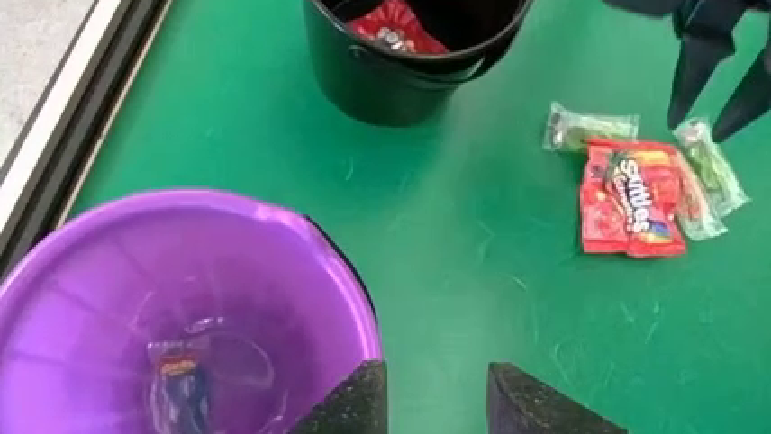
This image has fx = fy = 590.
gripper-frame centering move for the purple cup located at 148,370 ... Left by 15.6 cm, down by 11.4 cm.
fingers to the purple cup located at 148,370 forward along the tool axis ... 21.7 cm.
